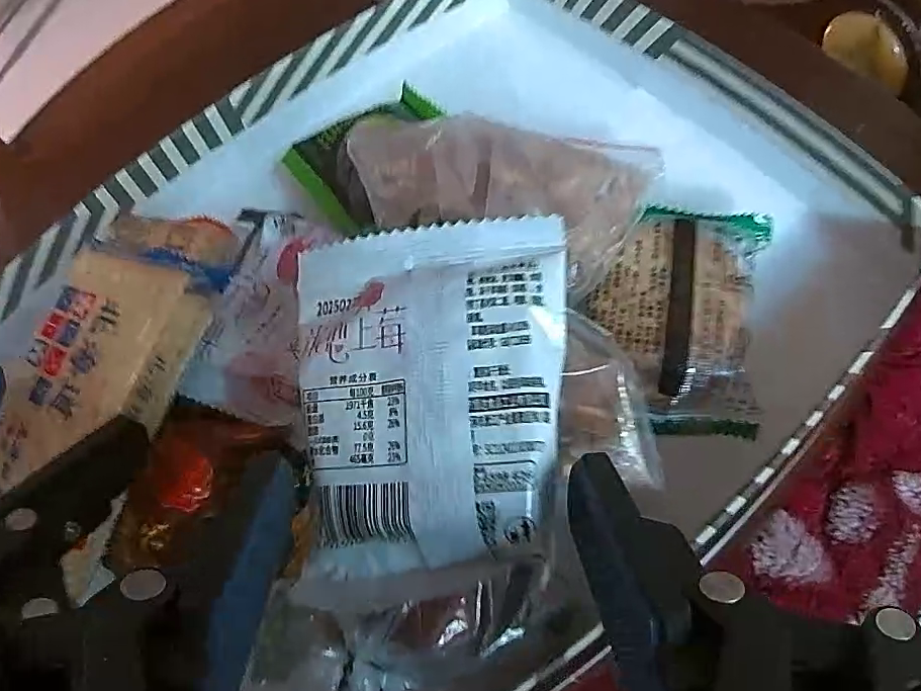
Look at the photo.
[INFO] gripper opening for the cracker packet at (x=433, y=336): 5.2 centimetres
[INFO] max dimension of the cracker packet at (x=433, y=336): 8.0 centimetres
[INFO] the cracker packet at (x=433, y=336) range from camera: 12.5 centimetres
